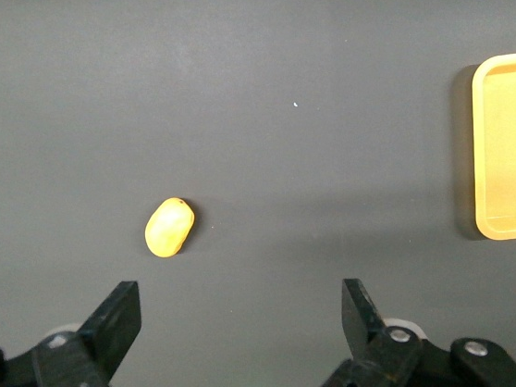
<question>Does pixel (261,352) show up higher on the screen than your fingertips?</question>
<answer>No.</answer>
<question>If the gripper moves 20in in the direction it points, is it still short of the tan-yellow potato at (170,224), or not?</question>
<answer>No.</answer>
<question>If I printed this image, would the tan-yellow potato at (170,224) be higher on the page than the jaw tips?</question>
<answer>Yes.</answer>
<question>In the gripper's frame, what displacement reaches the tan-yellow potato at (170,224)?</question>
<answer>Left: 0.123m; down: 0.046m; forward: 0.337m.</answer>
